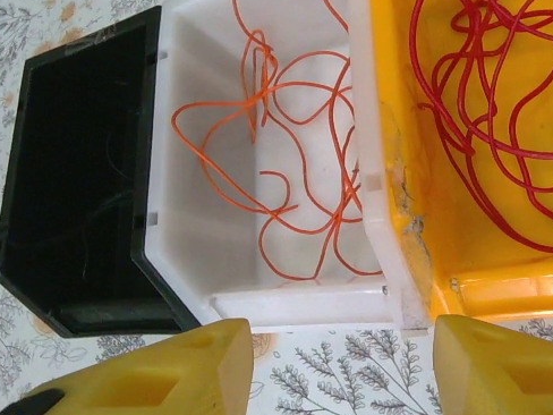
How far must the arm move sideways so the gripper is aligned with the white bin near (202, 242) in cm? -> left 7.0 cm
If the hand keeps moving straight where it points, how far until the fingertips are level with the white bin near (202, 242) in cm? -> 12.0 cm
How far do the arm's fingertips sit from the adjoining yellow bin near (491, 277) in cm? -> 10.0 cm
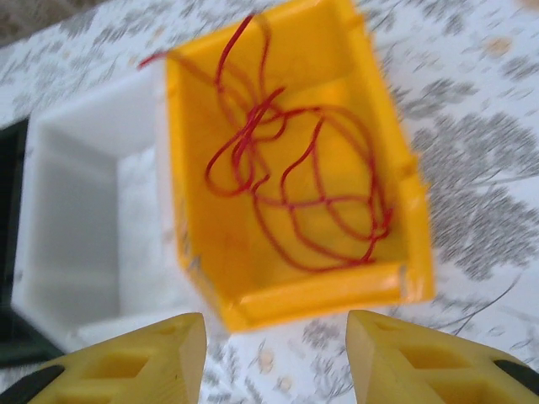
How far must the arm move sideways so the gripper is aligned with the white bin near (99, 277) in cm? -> left 13.1 cm
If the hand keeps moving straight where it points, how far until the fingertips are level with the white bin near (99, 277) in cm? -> 13.1 cm
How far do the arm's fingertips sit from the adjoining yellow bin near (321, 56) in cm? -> 19.1 cm
